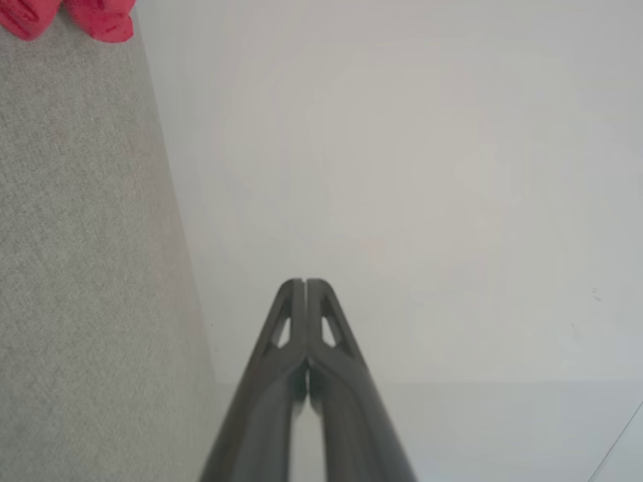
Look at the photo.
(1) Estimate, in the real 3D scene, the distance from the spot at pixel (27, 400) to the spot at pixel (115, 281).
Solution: about 94 mm
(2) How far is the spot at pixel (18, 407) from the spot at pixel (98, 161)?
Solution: about 140 mm
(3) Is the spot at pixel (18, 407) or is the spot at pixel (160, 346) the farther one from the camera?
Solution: the spot at pixel (160, 346)
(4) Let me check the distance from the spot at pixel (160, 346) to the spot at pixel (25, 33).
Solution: about 239 mm
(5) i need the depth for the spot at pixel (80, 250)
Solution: about 226 mm
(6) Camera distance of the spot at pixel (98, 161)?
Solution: about 248 mm
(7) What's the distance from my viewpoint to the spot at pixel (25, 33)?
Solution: about 175 mm
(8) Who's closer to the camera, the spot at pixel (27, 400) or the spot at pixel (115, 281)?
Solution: the spot at pixel (27, 400)
